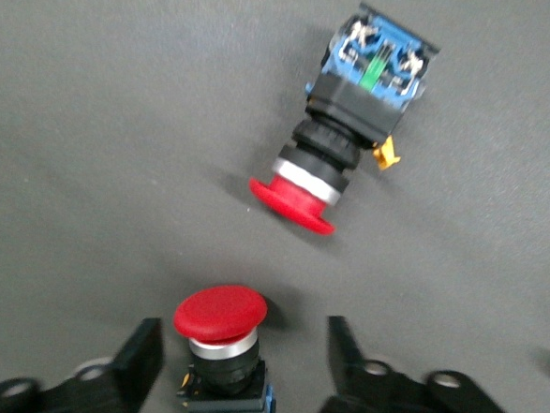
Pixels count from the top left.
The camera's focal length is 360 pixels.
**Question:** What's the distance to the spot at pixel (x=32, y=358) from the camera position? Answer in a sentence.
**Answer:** Measured from the camera, the spot at pixel (x=32, y=358) is 7.1 inches away.

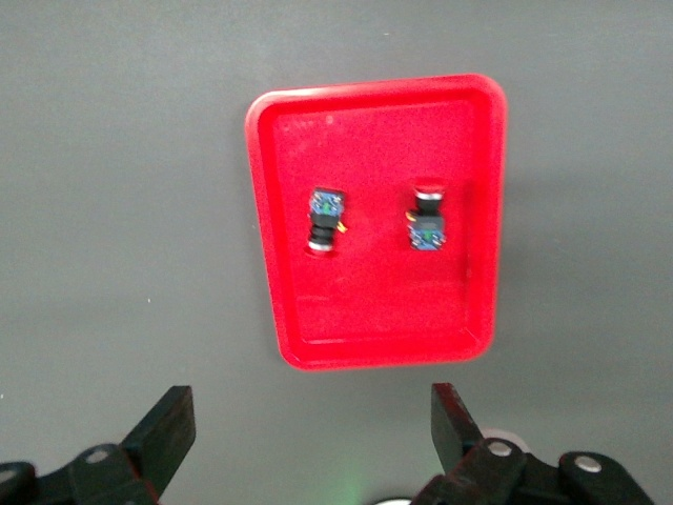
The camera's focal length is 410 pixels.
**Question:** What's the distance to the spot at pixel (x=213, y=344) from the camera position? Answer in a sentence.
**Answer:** Measured from the camera, the spot at pixel (x=213, y=344) is 21.1 inches away.

